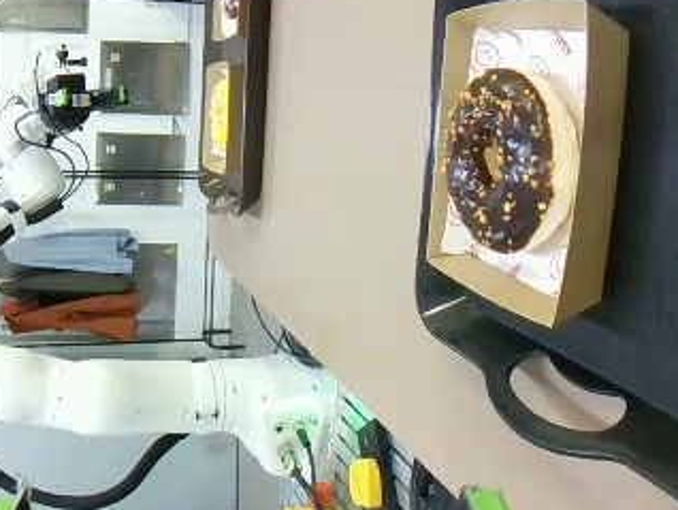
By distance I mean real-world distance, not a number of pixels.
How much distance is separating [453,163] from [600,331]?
12.6 cm

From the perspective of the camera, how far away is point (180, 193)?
4.72 m

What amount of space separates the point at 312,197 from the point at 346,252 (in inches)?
4.08

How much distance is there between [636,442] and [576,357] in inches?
2.84

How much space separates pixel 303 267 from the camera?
0.79 m

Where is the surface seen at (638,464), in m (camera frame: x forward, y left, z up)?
(0.294, -0.125, -0.083)

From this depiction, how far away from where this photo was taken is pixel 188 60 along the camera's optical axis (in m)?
4.69

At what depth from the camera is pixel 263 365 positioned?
1.14 m

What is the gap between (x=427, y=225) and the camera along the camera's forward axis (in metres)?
0.47

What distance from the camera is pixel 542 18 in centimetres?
35.3

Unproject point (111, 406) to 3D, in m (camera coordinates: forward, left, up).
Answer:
(1.027, 0.313, -0.210)

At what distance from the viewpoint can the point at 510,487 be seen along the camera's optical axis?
429 millimetres

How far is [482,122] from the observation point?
1.305ft

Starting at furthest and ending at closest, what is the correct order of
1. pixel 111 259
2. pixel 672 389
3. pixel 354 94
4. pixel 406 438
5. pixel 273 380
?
pixel 111 259
pixel 273 380
pixel 354 94
pixel 406 438
pixel 672 389

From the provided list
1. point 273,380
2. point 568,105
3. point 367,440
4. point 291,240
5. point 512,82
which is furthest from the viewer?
point 273,380

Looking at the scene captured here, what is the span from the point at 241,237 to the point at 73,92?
0.41 meters

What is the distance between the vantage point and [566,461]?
1.259 feet

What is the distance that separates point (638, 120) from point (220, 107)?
0.77m

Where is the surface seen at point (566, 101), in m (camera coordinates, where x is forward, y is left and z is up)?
(0.339, -0.104, 0.070)

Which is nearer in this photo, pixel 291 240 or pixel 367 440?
pixel 291 240

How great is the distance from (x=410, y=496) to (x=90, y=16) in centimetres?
432.7

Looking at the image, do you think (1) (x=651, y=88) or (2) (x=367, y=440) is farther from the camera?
(2) (x=367, y=440)

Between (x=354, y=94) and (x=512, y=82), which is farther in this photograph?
(x=354, y=94)
